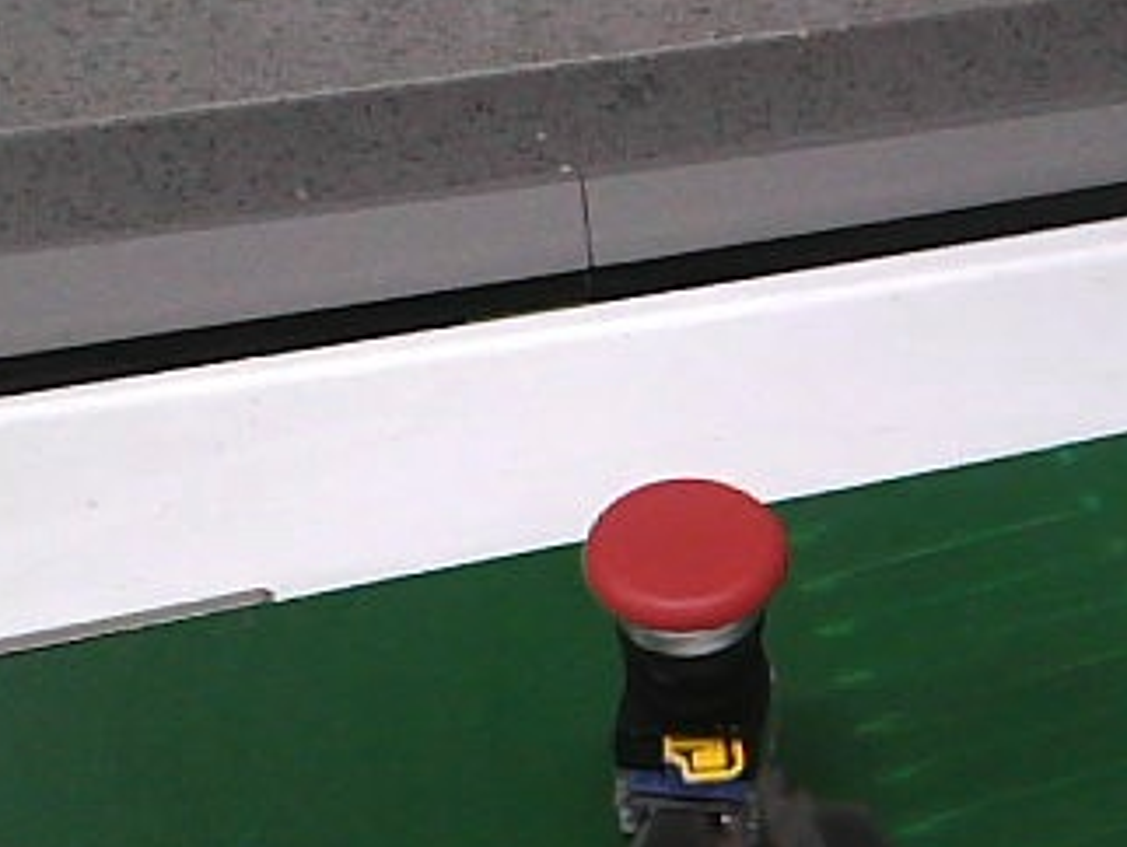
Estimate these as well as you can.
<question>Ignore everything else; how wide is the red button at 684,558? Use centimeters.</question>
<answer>Close to 3.7 cm.</answer>
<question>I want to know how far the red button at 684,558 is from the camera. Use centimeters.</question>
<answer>Somewhere near 31.5 cm.</answer>
